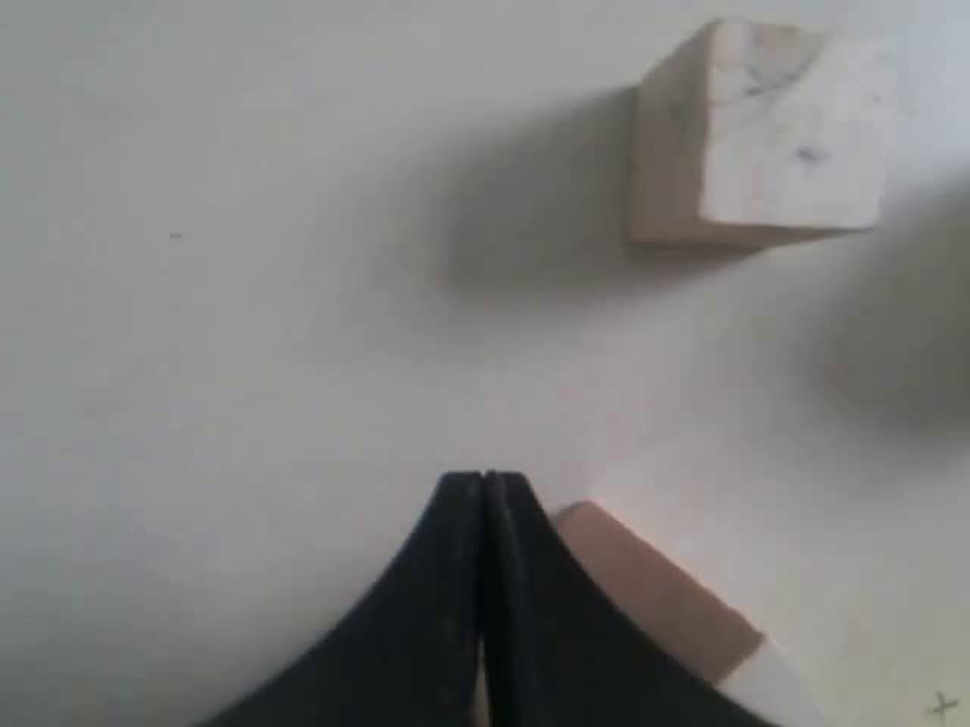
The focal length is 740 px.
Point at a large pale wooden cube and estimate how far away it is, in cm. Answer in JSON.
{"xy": [766, 121], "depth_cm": 13.7}
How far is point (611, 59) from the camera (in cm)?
17.3
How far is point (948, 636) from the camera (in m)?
0.188
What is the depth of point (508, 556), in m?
0.089
